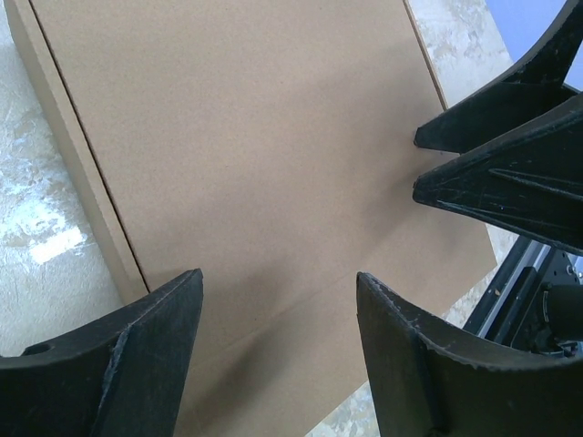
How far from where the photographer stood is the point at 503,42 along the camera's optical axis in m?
0.509

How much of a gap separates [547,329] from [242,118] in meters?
0.425

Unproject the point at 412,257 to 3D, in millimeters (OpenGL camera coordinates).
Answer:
(75, -23, -233)

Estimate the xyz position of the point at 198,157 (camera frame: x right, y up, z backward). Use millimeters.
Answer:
(-46, 30, -163)

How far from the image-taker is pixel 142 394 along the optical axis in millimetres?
91

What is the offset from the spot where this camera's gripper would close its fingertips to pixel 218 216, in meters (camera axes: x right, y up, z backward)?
(-0.028, 0.027, -0.015)

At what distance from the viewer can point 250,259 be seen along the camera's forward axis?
0.169m

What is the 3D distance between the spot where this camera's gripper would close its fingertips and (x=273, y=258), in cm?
2.9

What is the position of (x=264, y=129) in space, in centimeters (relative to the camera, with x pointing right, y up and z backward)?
(-1.7, 4.8, -18.6)

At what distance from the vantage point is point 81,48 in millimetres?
146

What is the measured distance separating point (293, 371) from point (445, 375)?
12.3 cm

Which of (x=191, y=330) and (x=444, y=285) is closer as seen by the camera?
(x=191, y=330)

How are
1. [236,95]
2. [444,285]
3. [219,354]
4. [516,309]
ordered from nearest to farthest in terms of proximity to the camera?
[219,354]
[236,95]
[444,285]
[516,309]

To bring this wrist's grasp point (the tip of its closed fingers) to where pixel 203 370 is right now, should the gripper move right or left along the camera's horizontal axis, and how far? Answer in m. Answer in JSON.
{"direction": "left", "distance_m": 0.031}

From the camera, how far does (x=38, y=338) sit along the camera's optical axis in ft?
0.554

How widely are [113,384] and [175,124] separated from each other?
0.381 feet

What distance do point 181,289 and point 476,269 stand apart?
0.762 ft

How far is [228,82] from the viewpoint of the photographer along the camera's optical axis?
0.586ft

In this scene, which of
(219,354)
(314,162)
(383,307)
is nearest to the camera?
(383,307)

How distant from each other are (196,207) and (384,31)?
197 millimetres

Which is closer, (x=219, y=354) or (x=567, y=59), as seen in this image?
(x=219, y=354)

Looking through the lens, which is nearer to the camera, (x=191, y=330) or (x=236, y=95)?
(x=191, y=330)

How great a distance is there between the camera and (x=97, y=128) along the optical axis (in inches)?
5.61

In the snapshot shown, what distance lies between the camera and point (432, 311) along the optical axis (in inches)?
9.39

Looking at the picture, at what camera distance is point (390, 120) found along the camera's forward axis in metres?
0.242

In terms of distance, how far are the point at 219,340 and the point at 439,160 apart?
208 mm

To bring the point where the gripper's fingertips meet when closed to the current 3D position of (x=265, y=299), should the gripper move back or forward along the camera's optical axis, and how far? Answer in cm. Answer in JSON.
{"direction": "forward", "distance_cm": 2.2}
